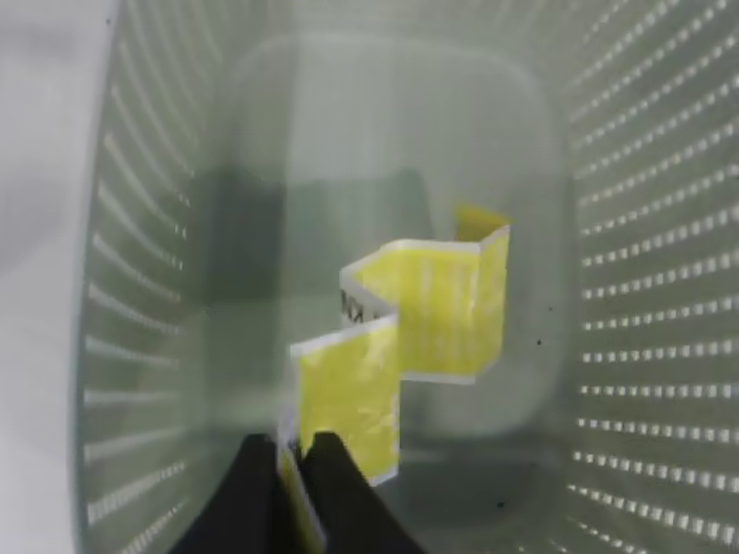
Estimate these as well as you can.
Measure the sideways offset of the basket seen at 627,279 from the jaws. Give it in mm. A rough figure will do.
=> right: 119 mm
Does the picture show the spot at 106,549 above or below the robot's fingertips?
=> below
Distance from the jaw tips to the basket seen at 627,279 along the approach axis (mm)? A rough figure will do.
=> 118 mm
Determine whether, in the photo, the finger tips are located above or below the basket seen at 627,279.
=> below
